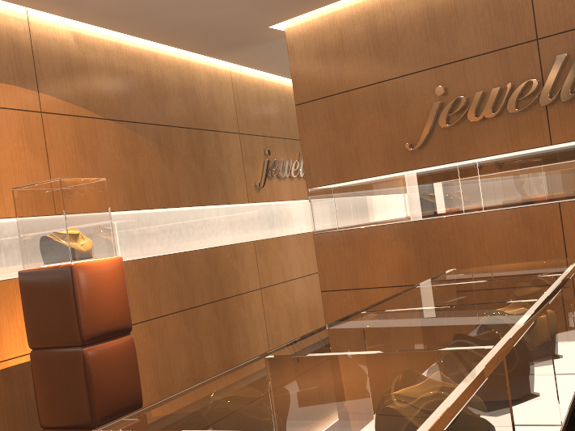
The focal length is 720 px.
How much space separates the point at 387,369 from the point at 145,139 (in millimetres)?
5085

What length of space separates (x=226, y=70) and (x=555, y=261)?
16.7ft

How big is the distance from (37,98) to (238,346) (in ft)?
10.3

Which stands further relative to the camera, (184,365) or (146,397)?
(184,365)

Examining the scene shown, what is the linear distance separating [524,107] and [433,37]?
93 cm

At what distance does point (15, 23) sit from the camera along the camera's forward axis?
5.06 meters

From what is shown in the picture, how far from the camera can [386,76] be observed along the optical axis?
19.1ft

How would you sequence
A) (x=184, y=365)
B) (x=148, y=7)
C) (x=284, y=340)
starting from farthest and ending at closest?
1. (x=284, y=340)
2. (x=184, y=365)
3. (x=148, y=7)

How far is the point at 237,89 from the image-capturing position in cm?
773

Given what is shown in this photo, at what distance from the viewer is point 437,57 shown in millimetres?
5537

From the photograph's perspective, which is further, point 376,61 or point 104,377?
point 376,61

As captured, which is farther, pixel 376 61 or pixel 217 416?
pixel 376 61

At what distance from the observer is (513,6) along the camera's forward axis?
16.9 ft

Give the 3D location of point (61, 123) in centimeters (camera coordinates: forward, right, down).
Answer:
(532, -168, -68)

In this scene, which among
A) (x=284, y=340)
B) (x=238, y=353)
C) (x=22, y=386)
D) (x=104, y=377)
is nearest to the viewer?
(x=104, y=377)

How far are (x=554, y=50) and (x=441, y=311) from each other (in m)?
3.53

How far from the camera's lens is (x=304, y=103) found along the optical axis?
632 cm

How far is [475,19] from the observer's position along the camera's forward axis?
17.5ft

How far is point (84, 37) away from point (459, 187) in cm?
315

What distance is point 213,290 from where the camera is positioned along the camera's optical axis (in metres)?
6.80

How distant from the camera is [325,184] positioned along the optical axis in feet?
20.5

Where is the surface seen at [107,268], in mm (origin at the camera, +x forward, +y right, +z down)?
(4352, -1099, 326)

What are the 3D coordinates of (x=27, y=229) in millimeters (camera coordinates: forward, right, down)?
(4302, -1563, 83)
